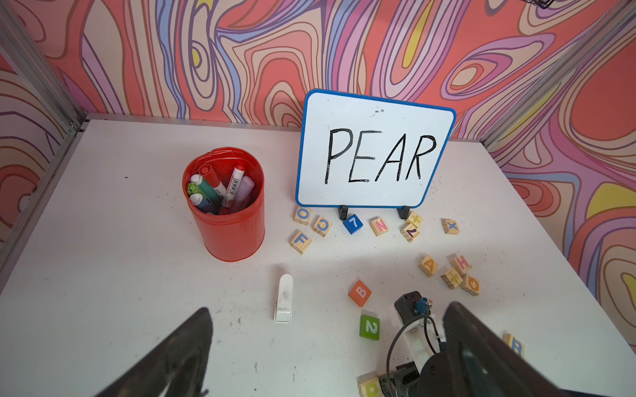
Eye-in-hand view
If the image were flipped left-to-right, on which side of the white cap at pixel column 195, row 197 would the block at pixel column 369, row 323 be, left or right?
Left

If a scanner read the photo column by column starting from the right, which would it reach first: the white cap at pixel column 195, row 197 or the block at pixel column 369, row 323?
The block

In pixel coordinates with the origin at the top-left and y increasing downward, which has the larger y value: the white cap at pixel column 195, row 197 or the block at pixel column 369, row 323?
The block

